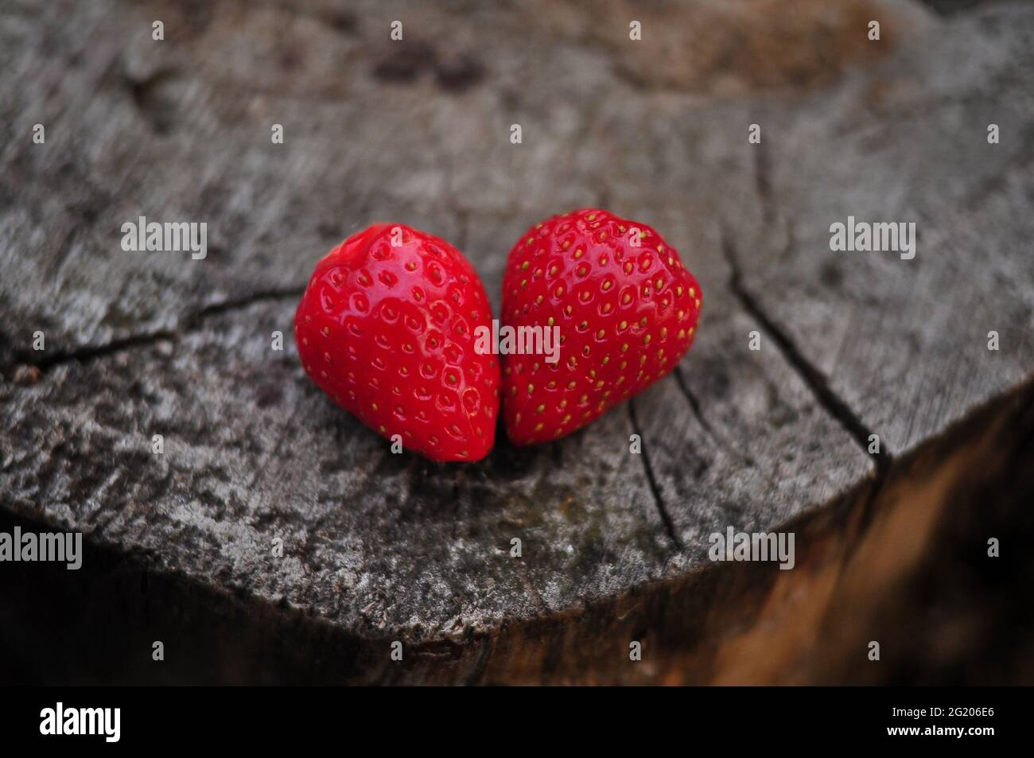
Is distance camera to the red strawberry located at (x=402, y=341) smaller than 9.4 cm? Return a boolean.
False
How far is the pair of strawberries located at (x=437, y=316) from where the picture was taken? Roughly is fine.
19 cm
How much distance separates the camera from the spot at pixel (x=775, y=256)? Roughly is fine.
23 cm
